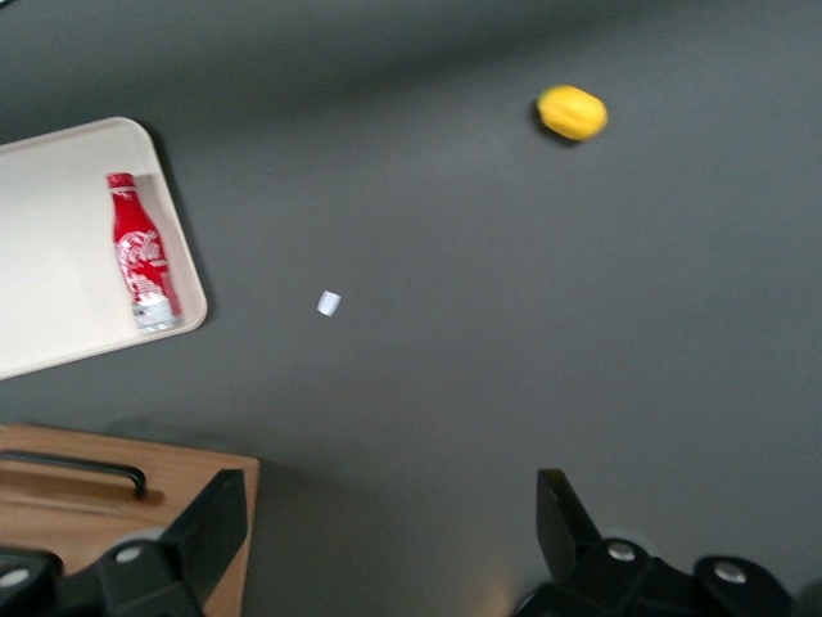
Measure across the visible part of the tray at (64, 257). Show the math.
True size: about 26.8 cm
Edges: (52, 134), (106, 351)
Size in the image = sqrt((106 - 52)^2 + (351 - 134)^2) = 224 px
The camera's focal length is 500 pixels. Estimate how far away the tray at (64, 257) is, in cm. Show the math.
Depth = focal length * true size / size in the image = 500 * 26.8 / 224 = 59.8 cm
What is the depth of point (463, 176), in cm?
62.0
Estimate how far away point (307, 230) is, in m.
0.62
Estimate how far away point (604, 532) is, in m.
0.70
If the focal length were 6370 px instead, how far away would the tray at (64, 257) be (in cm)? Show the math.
Depth = focal length * true size / size in the image = 6370 * 26.8 / 224 = 762.1 cm
